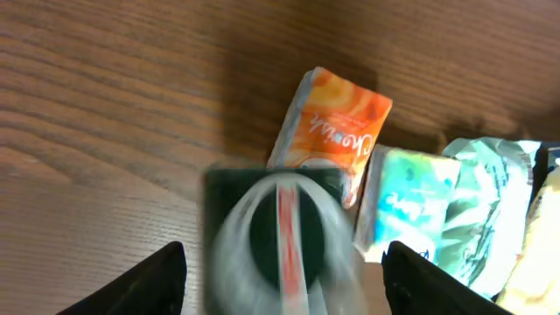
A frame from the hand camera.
After a quarter turn clockwise of the image, which of the teal pack at (404, 206) or the orange packet at (333, 131) lies closer to the left edge?
=> The teal pack.
If you convert top-origin pixel y to y-up coordinates using y' = height - y, which has the smaller y', the teal pack at (404, 206) or the orange packet at (333, 131)?
=> The teal pack.
